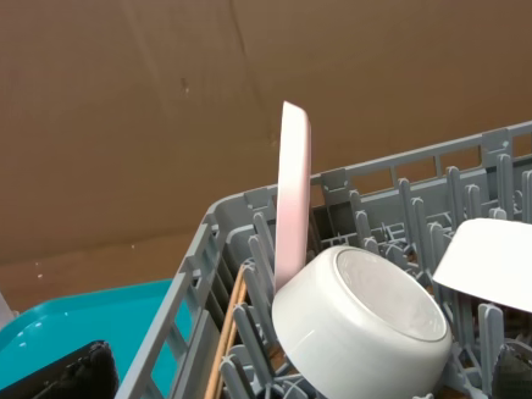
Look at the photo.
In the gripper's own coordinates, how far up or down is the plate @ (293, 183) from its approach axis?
0.023 metres down.

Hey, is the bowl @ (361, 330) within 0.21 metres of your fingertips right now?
Yep.

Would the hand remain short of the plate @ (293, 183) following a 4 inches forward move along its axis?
Yep.

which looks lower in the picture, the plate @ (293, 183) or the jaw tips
The jaw tips.

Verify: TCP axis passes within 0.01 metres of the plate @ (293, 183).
Nope.

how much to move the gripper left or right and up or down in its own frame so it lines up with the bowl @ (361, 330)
0.032 metres right, 0.075 metres down.

